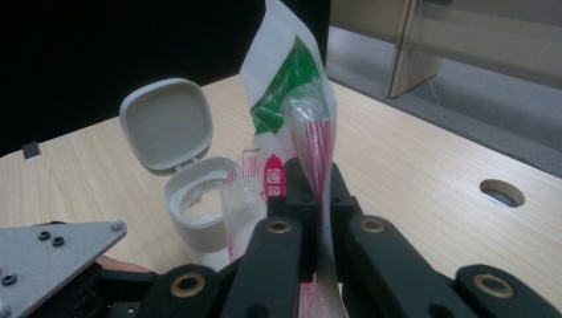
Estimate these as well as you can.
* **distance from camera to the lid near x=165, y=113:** 10 inches.
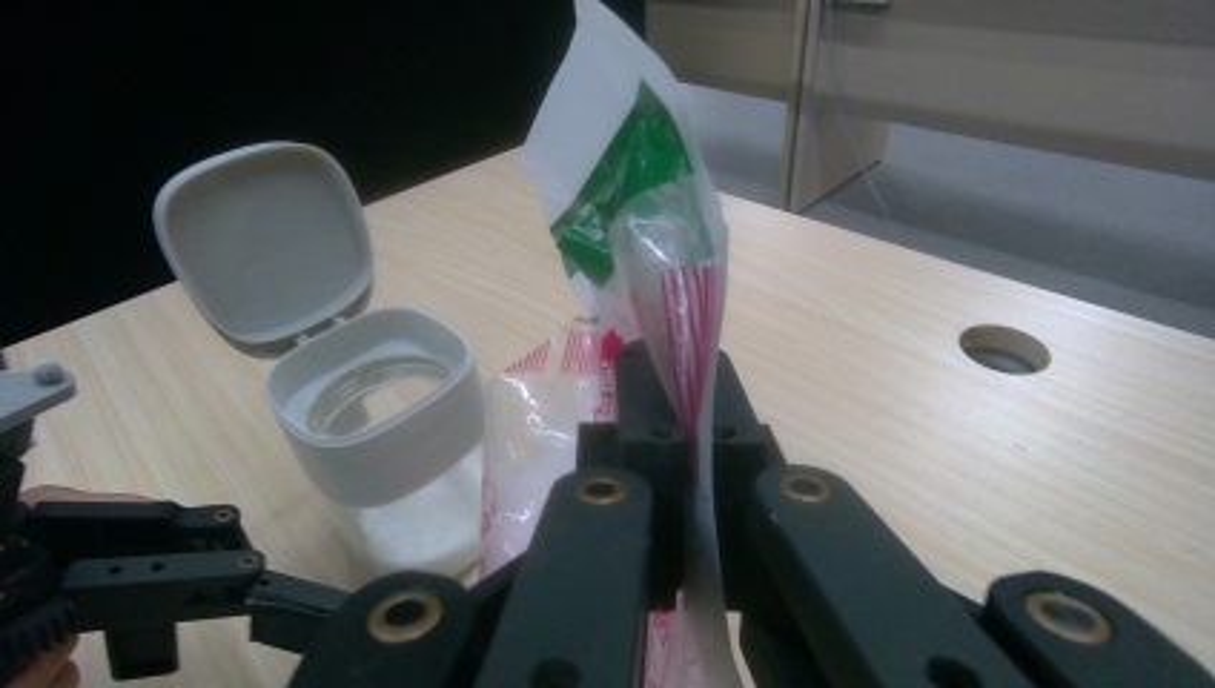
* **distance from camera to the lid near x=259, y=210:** 10 inches.
